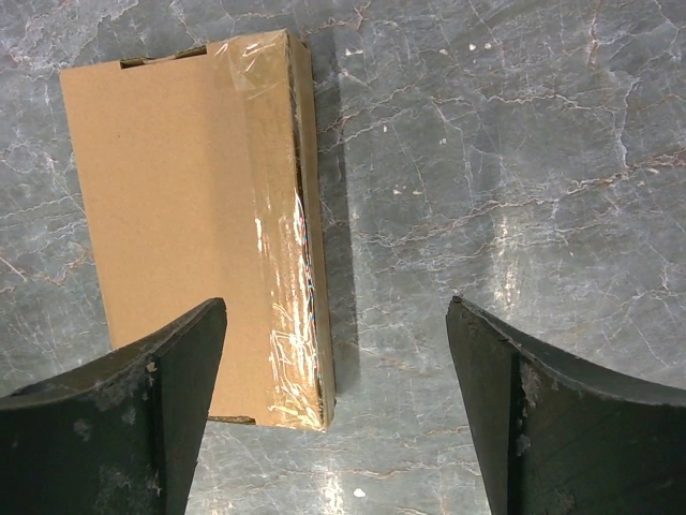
Give me the depth of pixel (178, 243). I need it in inches.
8.8 inches
what depth is the flat brown cardboard box at (172, 193) at
I need it in inches.
8.5 inches
How much is the distance from pixel (316, 279) to the flat brown cardboard box at (172, 193)? I need it in inches.
3.4 inches
11 inches — is pixel (582, 243) closer than that to the camera?
Yes
Is pixel (316, 279) nearer to the camera than pixel (476, 333), or the other way round?
Pixel (476, 333)
Work out how far pixel (136, 152) is from pixel (476, 333). I need it in inches.
7.5 inches
What is the direct line distance between pixel (582, 243) and pixel (427, 361)? I need it in inches.
4.0 inches
